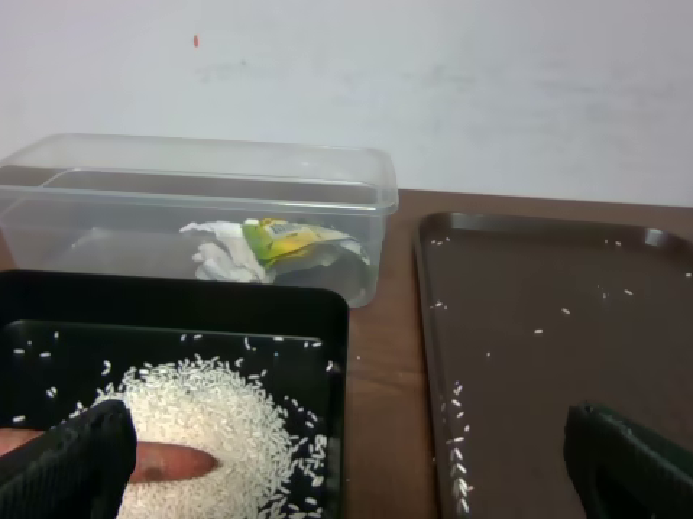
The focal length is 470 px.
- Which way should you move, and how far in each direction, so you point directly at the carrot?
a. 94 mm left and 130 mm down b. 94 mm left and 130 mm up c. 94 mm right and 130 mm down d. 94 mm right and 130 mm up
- a
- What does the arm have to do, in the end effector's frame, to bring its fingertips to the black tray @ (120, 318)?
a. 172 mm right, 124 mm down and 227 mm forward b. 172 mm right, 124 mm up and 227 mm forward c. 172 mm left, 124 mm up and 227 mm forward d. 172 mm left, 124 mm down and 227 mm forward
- d
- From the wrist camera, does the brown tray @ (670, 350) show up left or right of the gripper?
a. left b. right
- b
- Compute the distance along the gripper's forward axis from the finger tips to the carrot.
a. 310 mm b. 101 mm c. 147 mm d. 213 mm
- b
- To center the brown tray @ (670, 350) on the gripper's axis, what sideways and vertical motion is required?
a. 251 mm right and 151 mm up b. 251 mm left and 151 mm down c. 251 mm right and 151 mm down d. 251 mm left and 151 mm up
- c
